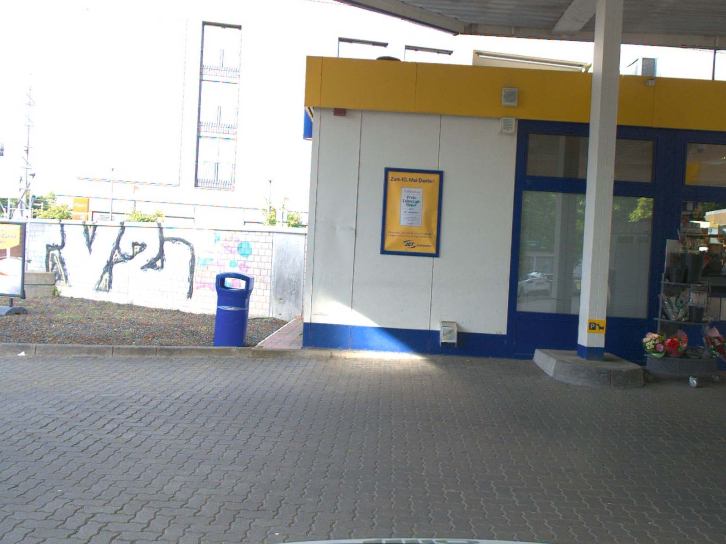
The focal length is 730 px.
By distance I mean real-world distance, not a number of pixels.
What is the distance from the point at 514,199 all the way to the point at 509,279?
0.96 m

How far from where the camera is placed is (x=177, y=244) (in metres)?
15.9

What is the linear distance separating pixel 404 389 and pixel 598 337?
2.44 metres

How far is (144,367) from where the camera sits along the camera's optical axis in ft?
28.4

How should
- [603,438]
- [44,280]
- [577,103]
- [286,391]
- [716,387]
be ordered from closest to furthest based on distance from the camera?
[603,438] < [286,391] < [716,387] < [577,103] < [44,280]

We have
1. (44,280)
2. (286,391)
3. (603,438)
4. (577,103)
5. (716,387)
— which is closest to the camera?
(603,438)

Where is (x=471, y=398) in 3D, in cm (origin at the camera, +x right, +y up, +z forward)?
(106, -118, 715)

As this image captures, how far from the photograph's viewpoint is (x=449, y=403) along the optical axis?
6.94 m

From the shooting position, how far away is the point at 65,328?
36.1ft

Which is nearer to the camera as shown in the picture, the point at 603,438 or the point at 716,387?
the point at 603,438

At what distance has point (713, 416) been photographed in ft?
22.2

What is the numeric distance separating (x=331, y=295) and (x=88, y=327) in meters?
4.26

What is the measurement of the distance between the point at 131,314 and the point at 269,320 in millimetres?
2615

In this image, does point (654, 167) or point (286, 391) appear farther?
point (654, 167)

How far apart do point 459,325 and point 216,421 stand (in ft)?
12.6

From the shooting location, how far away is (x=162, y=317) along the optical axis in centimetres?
1424

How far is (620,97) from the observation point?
8.79 meters

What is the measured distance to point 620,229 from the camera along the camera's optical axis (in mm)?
9233

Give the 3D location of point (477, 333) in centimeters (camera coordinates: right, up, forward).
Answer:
(145, -75, 925)

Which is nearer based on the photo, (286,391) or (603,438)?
(603,438)

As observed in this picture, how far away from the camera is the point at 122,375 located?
27.1ft

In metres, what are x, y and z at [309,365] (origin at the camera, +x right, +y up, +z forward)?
(-0.63, -1.06, 8.76)

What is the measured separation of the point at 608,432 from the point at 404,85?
483cm
